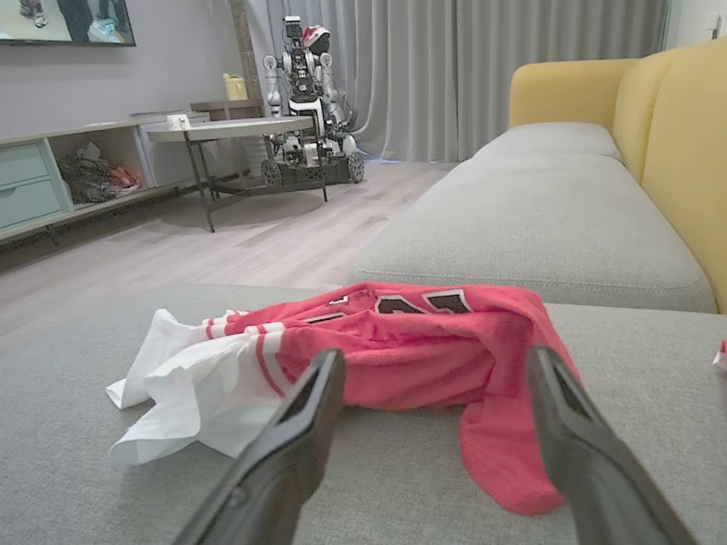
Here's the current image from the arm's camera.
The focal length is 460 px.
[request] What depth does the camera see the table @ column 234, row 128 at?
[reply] The depth is 203 centimeters.
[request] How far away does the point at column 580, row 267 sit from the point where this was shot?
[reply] Approximately 60 centimeters.
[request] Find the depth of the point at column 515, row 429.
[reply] Estimated at 23 centimeters.
